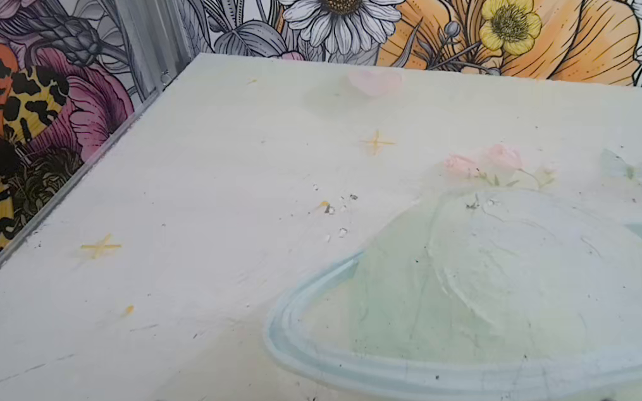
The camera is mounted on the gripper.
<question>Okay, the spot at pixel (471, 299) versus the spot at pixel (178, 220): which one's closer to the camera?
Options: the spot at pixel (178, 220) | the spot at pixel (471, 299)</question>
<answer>the spot at pixel (471, 299)</answer>
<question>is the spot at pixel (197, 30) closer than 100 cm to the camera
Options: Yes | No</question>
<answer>Yes</answer>
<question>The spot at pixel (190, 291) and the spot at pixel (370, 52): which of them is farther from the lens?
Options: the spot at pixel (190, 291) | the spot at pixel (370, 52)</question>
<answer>the spot at pixel (370, 52)</answer>
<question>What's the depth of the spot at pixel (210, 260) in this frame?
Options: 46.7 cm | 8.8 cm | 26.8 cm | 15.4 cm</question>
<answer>26.8 cm</answer>
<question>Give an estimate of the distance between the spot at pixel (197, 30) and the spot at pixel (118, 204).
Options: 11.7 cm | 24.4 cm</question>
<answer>24.4 cm</answer>
